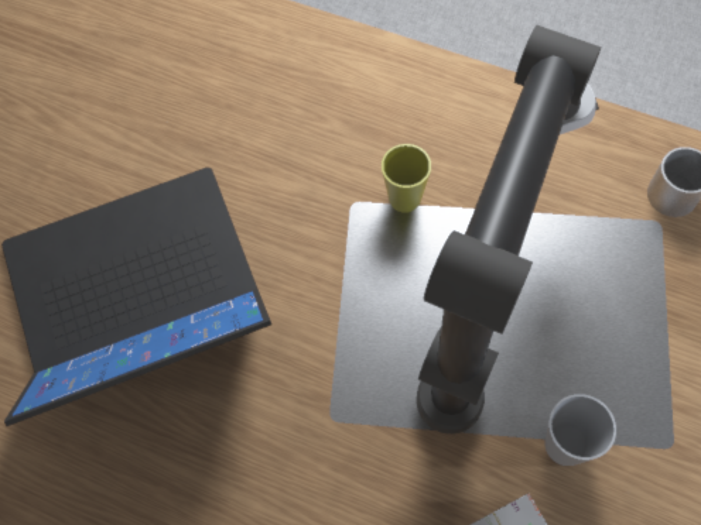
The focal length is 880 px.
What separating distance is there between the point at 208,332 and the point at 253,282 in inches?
7.19

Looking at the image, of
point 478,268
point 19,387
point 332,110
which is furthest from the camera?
point 332,110

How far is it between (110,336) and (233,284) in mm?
195

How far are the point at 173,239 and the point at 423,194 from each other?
1.280 feet

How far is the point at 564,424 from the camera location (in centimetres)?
122.4

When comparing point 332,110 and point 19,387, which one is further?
point 332,110

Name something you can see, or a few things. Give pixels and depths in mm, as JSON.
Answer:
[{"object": "laptop", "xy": [129, 290], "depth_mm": 1324}, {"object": "cup", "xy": [580, 429], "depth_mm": 1220}]

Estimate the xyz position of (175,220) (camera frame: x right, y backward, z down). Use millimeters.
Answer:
(-271, -1368, -65)

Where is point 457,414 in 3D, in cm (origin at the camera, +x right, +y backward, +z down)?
(14.6, -120.8, 20.7)

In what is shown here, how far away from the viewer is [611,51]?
2.34m

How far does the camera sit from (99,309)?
1.31 m

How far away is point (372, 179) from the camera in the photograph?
1.40 m

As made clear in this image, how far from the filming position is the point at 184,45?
151.4 cm

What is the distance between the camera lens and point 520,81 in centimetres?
101.8

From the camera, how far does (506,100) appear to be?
4.740 ft

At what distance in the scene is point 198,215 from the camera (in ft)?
4.50

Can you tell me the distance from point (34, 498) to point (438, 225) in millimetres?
704

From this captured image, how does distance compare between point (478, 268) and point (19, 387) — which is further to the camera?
point (19, 387)
